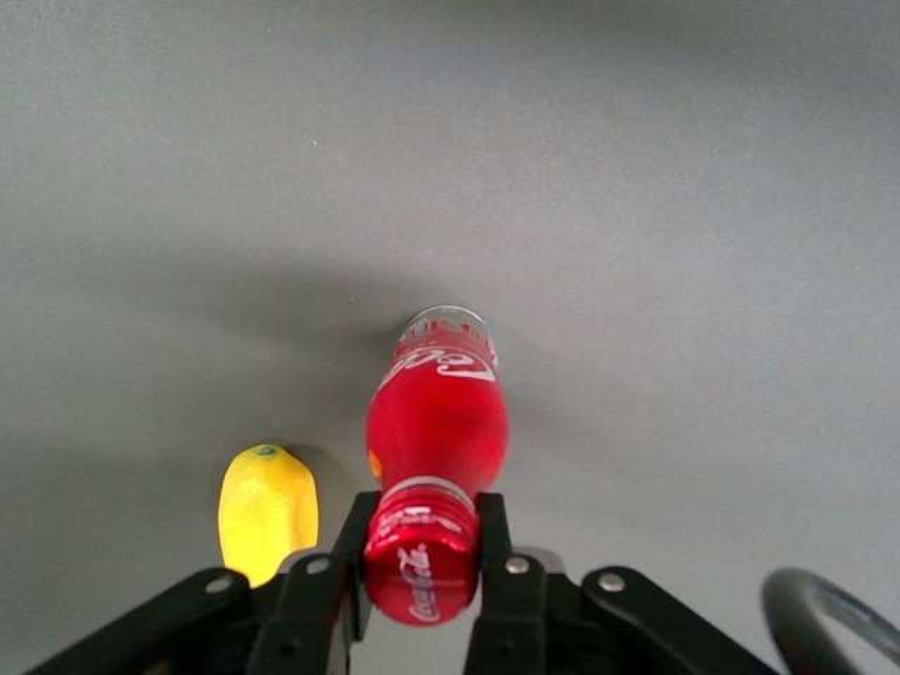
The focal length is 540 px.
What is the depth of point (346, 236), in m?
0.273
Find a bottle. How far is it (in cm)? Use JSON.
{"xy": [439, 421], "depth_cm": 15.8}
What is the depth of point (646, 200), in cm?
27.0
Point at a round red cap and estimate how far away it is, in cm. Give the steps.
Position in the image: (419, 556)
Endpoints: (421, 485), (421, 626)
Size in pixels = 626 - 485 = 141 px
True size ≈ 3.0 cm
Distance = focal length × true size / size in pixels = 540 × 3.0 / 141 = 11.5 cm
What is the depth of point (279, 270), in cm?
27.7
